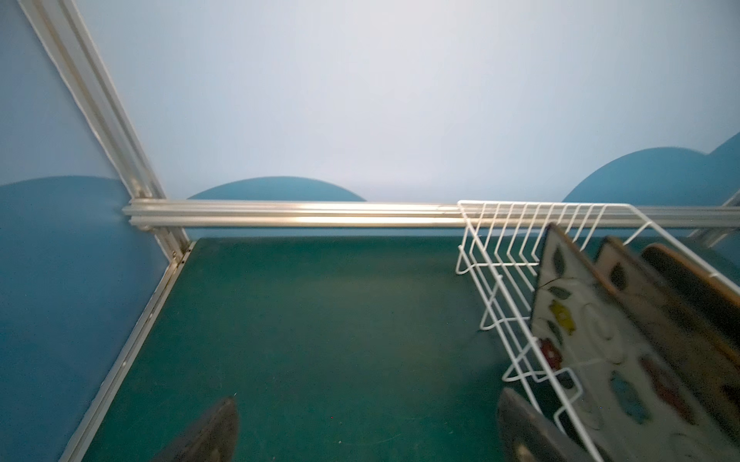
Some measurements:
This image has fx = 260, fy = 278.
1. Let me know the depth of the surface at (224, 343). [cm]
34.2cm
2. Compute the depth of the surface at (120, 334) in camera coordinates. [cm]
36.6cm
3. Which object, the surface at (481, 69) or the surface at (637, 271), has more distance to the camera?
The surface at (481, 69)
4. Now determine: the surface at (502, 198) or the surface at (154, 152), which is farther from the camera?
The surface at (502, 198)
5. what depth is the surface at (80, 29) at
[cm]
29.7cm
